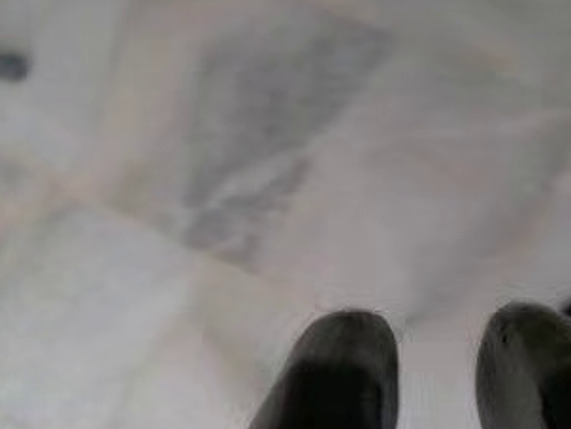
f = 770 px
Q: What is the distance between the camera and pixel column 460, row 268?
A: Estimated at 64.5 centimeters.
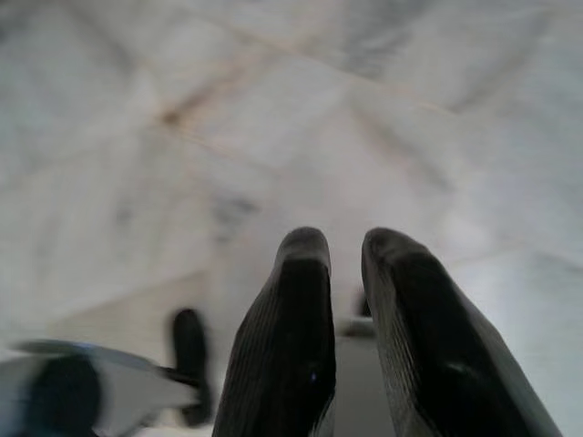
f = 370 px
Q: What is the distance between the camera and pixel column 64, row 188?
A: Estimated at 79.1 centimeters.
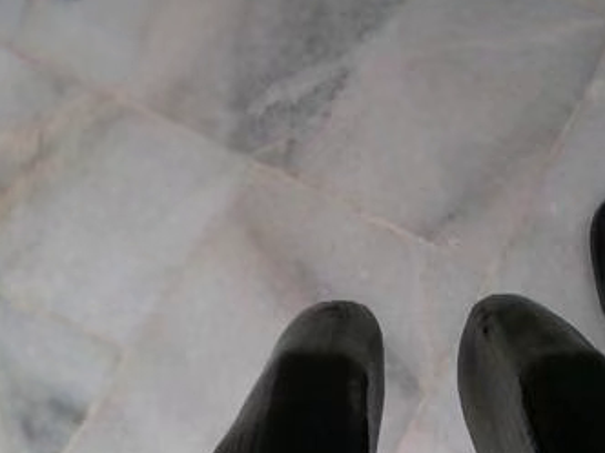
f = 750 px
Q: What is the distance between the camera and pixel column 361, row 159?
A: Estimated at 70.9 centimeters.
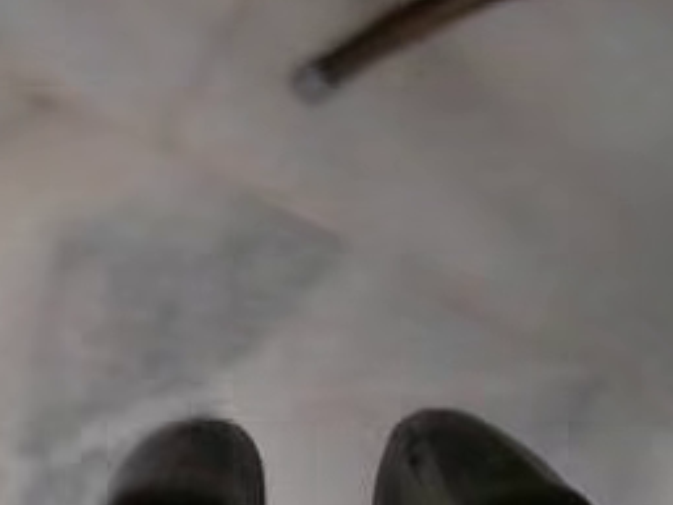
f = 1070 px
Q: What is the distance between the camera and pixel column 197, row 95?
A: Estimated at 74.0 centimeters.
